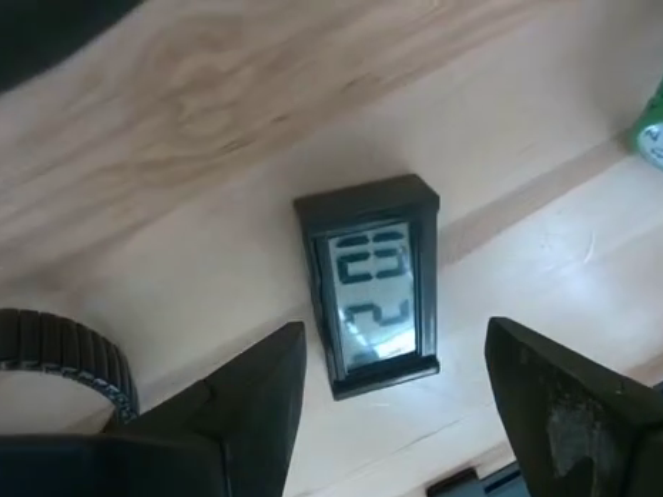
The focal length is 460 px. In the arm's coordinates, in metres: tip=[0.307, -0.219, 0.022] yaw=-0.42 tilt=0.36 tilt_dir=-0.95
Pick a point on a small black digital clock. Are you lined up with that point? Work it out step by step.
Small black digital clock: at (371, 302)
Where the gripper would land: (370, 289)
Offset right in the image ≈ 0.000 m
Offset up in the image ≈ -0.004 m
Image right, in the arm's axes = (cos(yaw), sin(yaw)) = (cos(-0.42), sin(-0.42)) = (0.913, -0.408)
Image up, in the arm's axes = (-sin(yaw), cos(yaw)) = (0.408, 0.913)
Move = offset right * image right + offset up * image up = 0.000 * (0.913, -0.408) + (-0.004) * (0.408, 0.913) = (-0.002, -0.004) m
Goal = tip + move = (0.307, -0.219) + (-0.002, -0.004) = (0.305, -0.223) m
Length of the move = sqrt((-0.002)^2 + (-0.004)^2) = 0.004 m
Lined up (within 0.02 m)? 0.004 < 0.02, so yes
